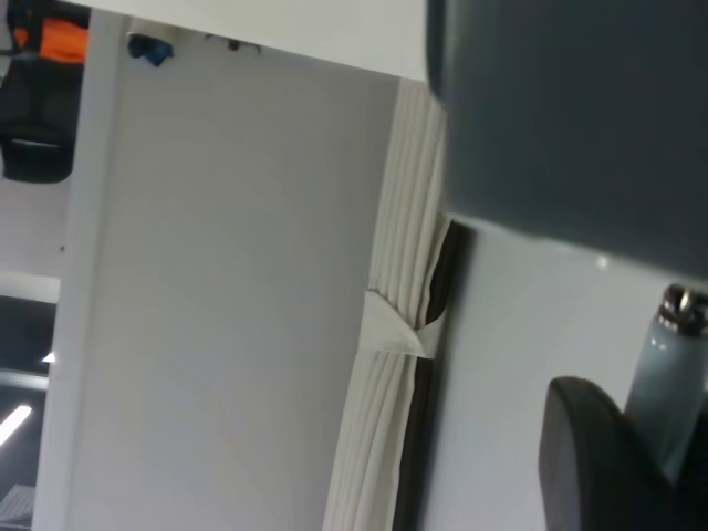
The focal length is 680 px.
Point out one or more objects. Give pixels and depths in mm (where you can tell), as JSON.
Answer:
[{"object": "cup", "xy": [575, 110]}, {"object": "spoon", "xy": [664, 375], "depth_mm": 105}]

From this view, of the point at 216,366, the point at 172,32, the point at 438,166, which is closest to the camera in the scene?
the point at 438,166

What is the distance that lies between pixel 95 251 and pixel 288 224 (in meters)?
0.404

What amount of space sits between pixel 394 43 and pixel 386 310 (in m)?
0.777

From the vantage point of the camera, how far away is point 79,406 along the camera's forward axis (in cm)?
147.1

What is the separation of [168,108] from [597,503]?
140.7 centimetres

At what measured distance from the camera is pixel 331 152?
1.391 m

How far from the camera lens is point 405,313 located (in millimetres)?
1200

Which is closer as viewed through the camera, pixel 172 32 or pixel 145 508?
pixel 172 32

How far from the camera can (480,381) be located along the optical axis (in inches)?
40.62

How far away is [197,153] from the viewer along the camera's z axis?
54.83 inches

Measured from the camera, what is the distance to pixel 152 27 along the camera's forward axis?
130.2cm

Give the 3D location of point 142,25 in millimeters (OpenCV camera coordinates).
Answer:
(-416, -471, 1300)

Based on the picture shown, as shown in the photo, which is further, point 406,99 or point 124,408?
point 124,408

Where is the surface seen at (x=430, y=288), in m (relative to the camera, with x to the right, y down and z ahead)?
(0.122, 0.026, 1.185)

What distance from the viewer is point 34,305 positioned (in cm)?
387.0

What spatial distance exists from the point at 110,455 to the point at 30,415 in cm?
294.5

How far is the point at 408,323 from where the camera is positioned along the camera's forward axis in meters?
1.200
